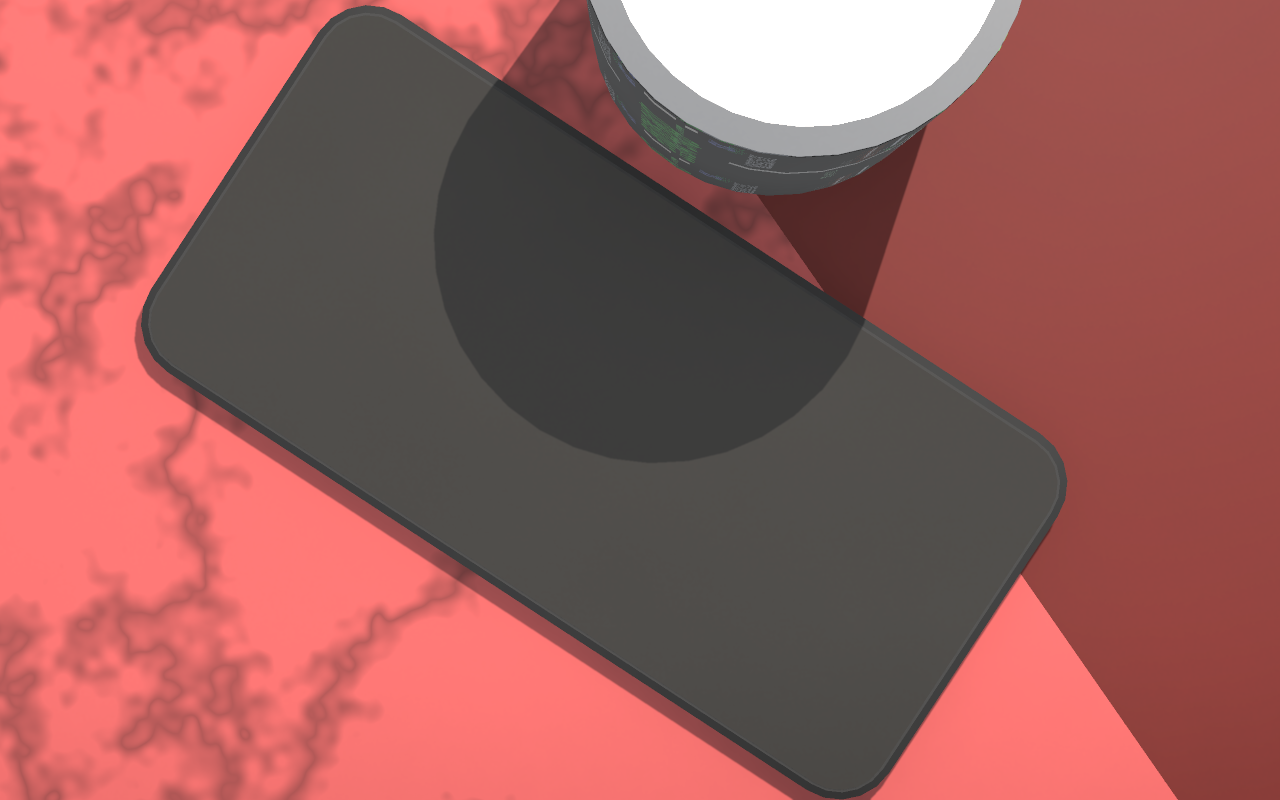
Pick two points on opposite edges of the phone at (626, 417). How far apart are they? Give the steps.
True size ≈ 15.9 cm
Endpoints: (235, 161), (973, 644)
Apparent size = √((973 - 235)² + (644 - 161)²) = 882 px
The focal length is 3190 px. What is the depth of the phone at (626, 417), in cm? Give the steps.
Distance from the camera = focal length × true size / apparent size = 3190 × 15.9 / 882 = 57.5 cm
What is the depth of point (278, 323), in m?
0.573
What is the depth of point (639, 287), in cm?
57.3
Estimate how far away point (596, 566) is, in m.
0.573
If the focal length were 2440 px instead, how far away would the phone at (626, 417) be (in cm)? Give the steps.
Distance from the camera = focal length × true size / apparent size = 2440 × 15.9 / 882 = 44.0 cm
